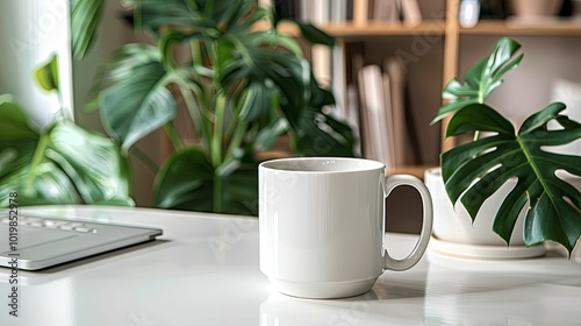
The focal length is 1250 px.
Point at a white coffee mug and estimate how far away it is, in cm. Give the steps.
Location: (329, 225)
Endpoints: (260, 228), (431, 219)
Size in the image = √((431 - 260)² + (228 - 219)²) = 171 px
True size ≈ 12.7 cm
Distance from the camera = focal length × true size / size in the image = 1250 × 12.7 / 171 = 92.8 cm
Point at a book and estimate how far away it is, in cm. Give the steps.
Location: (399, 111)
Endpoints: (393, 57), (403, 164)
Size in the image = √((403 - 393)² + (164 - 57)²) = 107 px
True size ≈ 18.9 cm
Distance from the camera = focal length × true size / size in the image = 1250 × 18.9 / 107 = 220.8 cm
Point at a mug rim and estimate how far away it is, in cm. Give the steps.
Location: (354, 169)
Endpoints: (258, 165), (385, 165)
Size in the image = 385 - 258 = 127 px
True size ≈ 9.8 cm
Distance from the camera = focal length × true size / size in the image = 1250 × 9.8 / 127 = 96.5 cm
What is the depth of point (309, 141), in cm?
175.7
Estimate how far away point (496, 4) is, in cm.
215.9
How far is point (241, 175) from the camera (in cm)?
176.3
